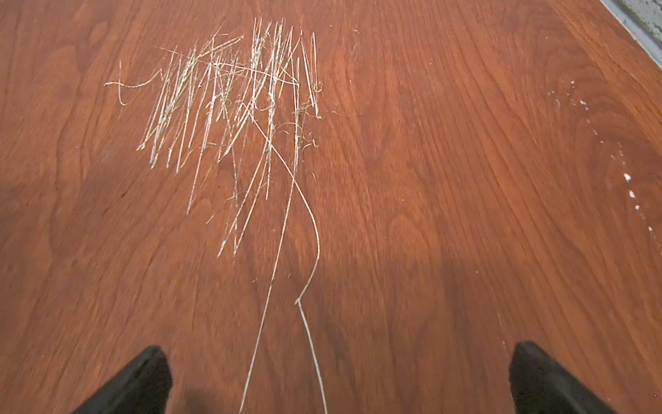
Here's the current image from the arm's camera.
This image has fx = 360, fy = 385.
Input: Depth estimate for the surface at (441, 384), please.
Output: 154 mm.
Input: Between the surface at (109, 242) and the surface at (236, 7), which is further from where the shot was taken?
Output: The surface at (236, 7).
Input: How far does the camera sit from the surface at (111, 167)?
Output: 214 mm.
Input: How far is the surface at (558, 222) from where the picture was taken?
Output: 186 mm.
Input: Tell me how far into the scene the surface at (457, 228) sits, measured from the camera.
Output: 187 mm.
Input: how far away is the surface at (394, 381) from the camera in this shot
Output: 155 mm.
